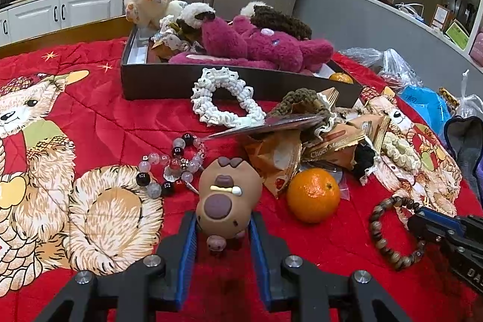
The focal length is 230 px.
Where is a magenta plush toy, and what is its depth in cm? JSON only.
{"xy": [240, 43], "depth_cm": 23.8}
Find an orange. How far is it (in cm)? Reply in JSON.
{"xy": [312, 192], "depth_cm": 13.9}
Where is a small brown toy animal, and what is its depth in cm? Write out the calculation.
Location: (229, 188)
Edge pixels: (218, 251), (235, 157)
Span in pixels = sqrt((235 - 218)**2 + (251 - 157)**2) = 96 px
Real span ~ 5.0 cm
Depth = focal length * real span / span in pixels = 230 * 5.0 / 96 = 12.0 cm
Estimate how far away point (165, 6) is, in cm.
26.8
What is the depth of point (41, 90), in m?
0.201
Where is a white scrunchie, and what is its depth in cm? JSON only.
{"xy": [213, 79], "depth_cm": 20.8}
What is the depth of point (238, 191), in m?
0.111
